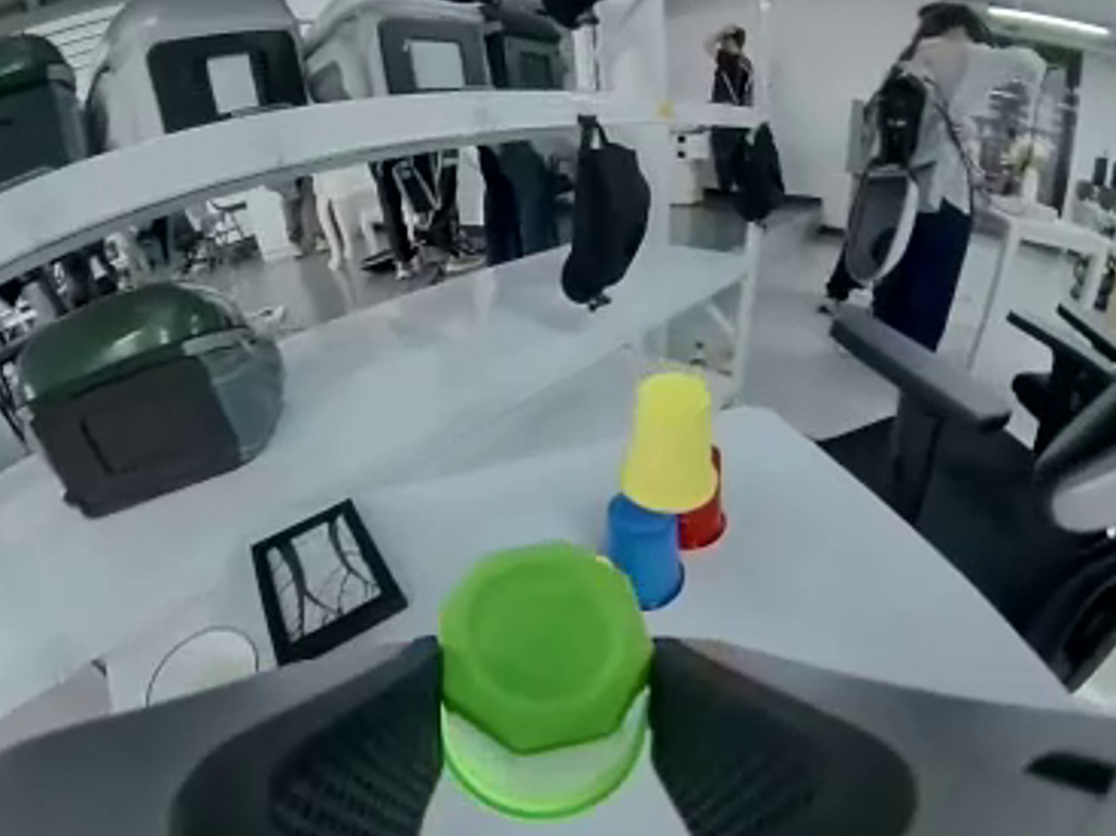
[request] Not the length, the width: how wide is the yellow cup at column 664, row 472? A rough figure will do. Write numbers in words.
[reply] Fifty-four millimetres
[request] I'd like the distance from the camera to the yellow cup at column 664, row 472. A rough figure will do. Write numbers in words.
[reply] Three hundred two millimetres
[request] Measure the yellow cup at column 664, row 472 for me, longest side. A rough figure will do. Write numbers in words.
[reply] Ninety-six millimetres
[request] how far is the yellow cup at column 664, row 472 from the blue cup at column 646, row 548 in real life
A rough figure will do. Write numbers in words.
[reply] Fifty-five millimetres
